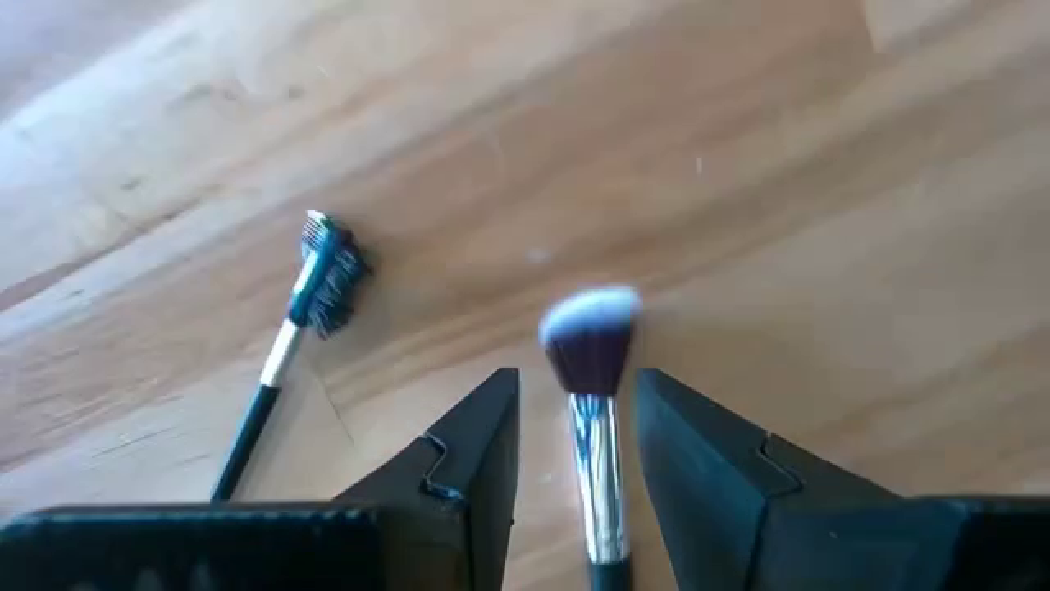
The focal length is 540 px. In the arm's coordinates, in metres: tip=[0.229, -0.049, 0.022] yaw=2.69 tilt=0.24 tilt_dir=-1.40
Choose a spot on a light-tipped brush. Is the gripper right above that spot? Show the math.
Light-tipped brush: at (588, 322)
Spot straight below the gripper: (592, 347)
Gap right in the image ≈ -0.001 m
Gap up in the image ≈ 0.007 m
Image right, in the arm's axes = (cos(yaw), sin(yaw)) = (cos(2.69), sin(2.69)) = (-0.900, 0.436)
Image up, in the arm's axes = (-sin(yaw), cos(yaw)) = (-0.436, -0.900)
Move = gap right · image right + gap up · image up = -0.001 · (-0.900, 0.436) + 0.007 · (-0.436, -0.900) = (-0.002, -0.007) m
Target = tip + move = (0.229, -0.049) + (-0.002, -0.007) = (0.227, -0.056) m
Distance to move = √((-0.002)² + (-0.007)²) = 0.007 m
Lined up (within 0.02 m)? 0.007 < 0.02, so yes
